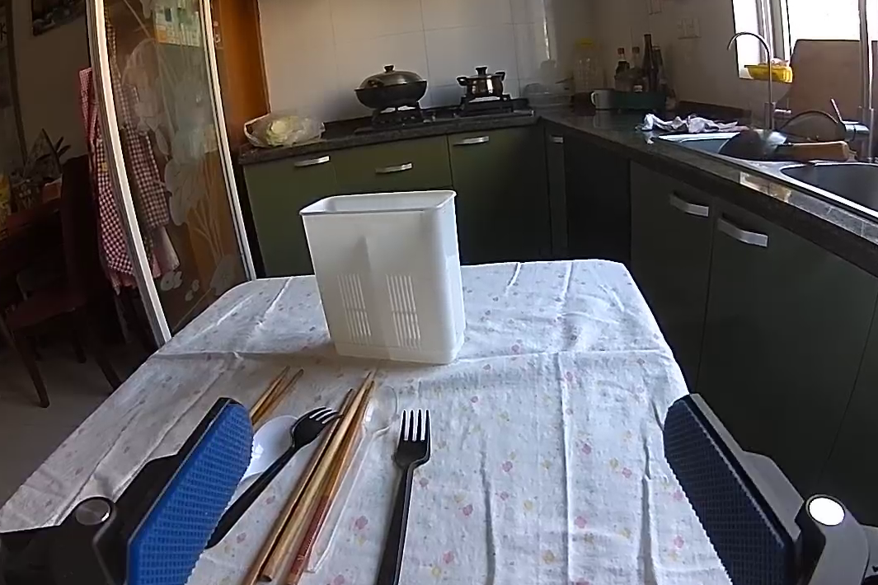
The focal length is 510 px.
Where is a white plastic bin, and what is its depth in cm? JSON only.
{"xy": [384, 255], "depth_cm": 45.7}
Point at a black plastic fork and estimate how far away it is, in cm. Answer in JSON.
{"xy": [412, 448], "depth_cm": 37.4}
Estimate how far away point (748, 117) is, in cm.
136.3
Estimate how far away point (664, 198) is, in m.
1.014
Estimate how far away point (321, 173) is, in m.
2.032
